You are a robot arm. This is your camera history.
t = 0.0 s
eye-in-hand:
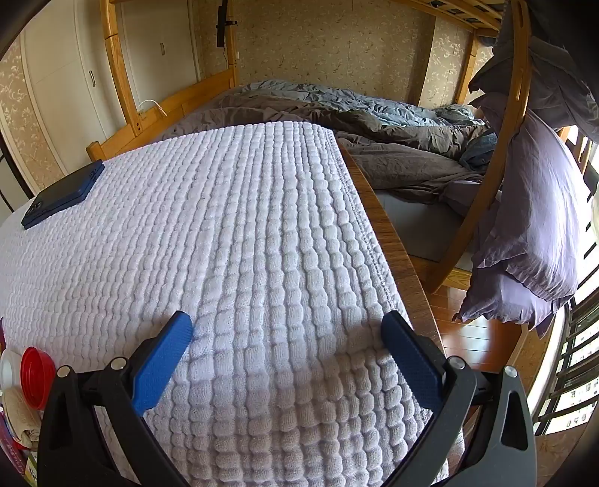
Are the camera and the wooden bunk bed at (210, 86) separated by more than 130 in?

No

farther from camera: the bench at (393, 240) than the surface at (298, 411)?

Yes

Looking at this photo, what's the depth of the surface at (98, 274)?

Roughly 5.1 in

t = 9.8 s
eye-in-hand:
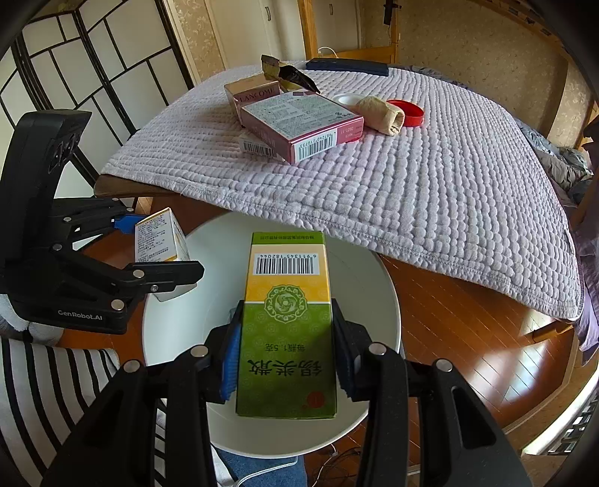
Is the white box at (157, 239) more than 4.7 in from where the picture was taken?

Yes

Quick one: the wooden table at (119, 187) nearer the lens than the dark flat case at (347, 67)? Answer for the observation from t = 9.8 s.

Yes

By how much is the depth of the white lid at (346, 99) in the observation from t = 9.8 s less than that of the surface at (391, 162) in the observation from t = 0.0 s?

21.6 in

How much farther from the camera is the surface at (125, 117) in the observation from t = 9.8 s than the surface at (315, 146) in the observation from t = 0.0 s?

41.2 in

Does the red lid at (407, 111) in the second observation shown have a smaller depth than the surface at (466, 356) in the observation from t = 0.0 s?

Yes

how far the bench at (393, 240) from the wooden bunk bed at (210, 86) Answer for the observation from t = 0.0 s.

Roughly 76.3 in

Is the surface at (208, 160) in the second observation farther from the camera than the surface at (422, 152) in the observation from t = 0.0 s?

No

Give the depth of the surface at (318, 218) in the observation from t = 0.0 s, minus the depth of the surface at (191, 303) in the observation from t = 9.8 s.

-6.1 in

